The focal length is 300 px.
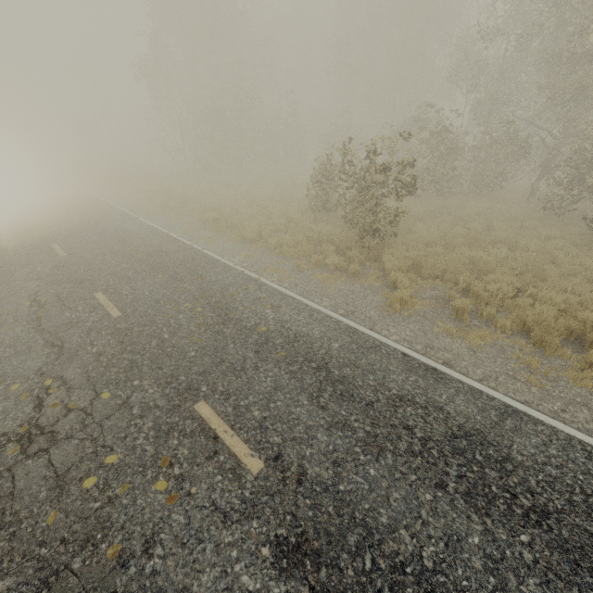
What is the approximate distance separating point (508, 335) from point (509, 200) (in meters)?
14.1

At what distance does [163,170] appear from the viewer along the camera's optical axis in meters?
25.7

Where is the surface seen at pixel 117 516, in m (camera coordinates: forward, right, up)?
(3.38, -2.04, -2.50)

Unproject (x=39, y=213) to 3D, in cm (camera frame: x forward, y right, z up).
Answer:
(1406, -1219, 393)

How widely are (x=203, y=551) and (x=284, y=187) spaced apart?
1858 cm

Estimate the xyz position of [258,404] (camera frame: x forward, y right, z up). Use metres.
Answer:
(4.69, -0.61, -1.71)

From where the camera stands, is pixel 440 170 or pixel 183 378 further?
pixel 440 170

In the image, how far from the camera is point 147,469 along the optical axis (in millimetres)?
3822

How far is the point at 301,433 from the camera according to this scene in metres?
4.26

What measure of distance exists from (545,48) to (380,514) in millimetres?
19446

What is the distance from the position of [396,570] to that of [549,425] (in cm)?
334

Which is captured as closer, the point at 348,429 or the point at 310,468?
the point at 310,468

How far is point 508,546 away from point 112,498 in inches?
176

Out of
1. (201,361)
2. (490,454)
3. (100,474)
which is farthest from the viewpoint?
(201,361)

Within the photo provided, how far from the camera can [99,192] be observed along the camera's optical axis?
19.4m

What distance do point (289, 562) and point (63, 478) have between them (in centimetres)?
299

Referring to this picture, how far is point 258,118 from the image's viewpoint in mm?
28766

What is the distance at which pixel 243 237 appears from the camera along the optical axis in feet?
38.8

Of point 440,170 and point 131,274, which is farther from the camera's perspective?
point 440,170

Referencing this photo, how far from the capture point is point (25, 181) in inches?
842

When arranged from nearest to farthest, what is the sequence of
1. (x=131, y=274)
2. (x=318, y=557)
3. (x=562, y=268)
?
(x=318, y=557) < (x=131, y=274) < (x=562, y=268)

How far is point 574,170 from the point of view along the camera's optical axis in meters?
12.6

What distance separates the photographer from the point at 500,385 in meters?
5.37
